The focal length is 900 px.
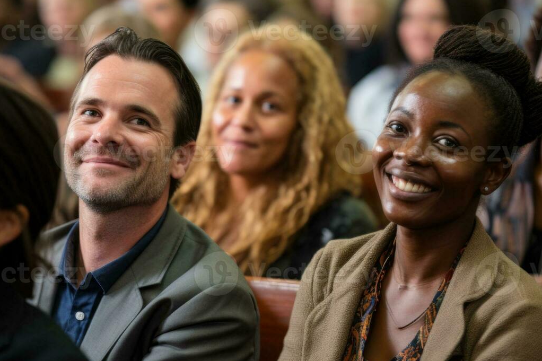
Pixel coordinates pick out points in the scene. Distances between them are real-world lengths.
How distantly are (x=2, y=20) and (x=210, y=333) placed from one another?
14.1 ft

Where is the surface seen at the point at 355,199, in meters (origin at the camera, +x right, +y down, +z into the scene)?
(0.26, 0.06, 2.81)

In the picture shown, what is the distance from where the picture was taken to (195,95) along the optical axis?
80.3 inches

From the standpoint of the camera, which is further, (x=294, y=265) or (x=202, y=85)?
(x=202, y=85)

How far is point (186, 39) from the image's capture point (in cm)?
535

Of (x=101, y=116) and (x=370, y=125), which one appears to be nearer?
(x=101, y=116)

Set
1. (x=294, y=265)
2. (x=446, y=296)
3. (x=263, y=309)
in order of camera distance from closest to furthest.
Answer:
(x=446, y=296)
(x=263, y=309)
(x=294, y=265)

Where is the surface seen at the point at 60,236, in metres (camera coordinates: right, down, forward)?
(-0.49, 0.13, 2.10)

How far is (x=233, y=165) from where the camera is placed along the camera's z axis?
278 centimetres

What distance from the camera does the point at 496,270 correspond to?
1650 mm

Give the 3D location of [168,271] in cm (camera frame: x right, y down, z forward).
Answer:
(-21, 19, 189)

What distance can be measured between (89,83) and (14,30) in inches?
160

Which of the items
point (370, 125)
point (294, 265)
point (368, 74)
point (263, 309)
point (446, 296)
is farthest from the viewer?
point (368, 74)

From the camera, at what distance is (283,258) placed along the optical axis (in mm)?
2708

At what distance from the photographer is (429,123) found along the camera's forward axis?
5.53ft

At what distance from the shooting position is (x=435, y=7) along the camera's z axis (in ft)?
13.6

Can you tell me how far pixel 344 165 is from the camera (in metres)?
2.92

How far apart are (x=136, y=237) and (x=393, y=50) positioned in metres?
2.70

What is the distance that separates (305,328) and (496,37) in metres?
0.69

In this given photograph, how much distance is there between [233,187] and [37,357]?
1550mm

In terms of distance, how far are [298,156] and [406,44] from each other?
5.29 ft

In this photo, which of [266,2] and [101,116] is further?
[266,2]

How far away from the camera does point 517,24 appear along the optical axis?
6.11 m
